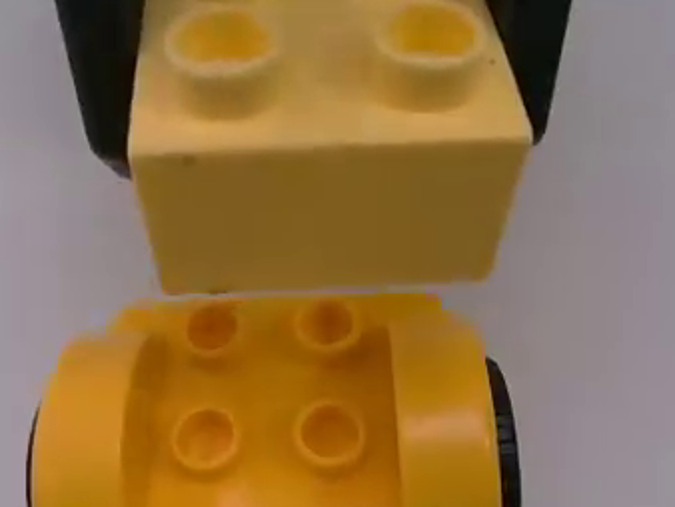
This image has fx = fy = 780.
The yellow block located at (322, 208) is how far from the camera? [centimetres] 6.8 cm
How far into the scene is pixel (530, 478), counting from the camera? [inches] 4.7 in
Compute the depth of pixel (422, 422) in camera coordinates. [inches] 3.6 in
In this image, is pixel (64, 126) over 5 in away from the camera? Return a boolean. True
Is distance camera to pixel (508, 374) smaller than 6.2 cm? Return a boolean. False
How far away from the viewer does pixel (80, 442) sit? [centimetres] 9.1 cm
